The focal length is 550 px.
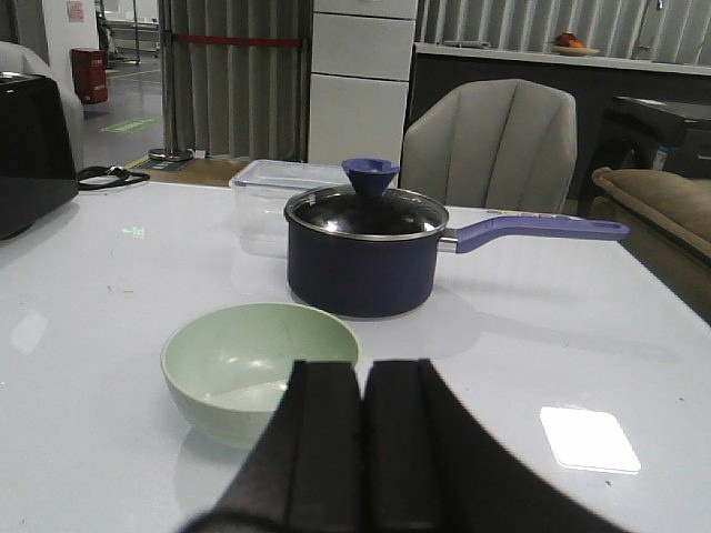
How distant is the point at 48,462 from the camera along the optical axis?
1.138 feet

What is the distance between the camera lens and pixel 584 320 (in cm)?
58.5

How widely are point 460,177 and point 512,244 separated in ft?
2.92

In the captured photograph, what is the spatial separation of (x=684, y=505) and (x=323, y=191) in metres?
0.43

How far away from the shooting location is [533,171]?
1508 mm

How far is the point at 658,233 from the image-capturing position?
140.5 centimetres

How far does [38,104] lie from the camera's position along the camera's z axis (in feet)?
2.20

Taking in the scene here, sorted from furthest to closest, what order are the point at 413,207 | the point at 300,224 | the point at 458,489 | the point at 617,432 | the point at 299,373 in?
the point at 413,207 → the point at 300,224 → the point at 617,432 → the point at 299,373 → the point at 458,489

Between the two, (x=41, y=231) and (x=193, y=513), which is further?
(x=41, y=231)

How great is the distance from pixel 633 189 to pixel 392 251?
1.30m

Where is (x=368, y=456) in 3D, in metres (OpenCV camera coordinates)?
(0.003, 0.033, 0.089)

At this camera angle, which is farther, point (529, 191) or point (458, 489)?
point (529, 191)

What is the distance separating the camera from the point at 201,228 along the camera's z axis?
749mm

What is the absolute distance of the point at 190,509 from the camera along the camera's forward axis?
32.4cm

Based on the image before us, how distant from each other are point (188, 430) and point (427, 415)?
0.33 m

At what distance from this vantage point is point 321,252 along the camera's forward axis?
52.9 cm

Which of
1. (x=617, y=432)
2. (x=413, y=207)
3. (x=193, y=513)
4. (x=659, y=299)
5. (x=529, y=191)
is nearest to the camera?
(x=193, y=513)

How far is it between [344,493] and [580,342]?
1.704 ft

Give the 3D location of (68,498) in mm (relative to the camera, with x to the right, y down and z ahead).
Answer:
(-166, 143, 323)

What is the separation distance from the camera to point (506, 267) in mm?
704

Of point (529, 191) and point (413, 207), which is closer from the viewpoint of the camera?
point (413, 207)

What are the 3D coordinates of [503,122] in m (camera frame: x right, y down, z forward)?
(0.440, -0.380, 1.592)

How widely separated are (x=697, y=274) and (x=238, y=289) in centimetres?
110.6
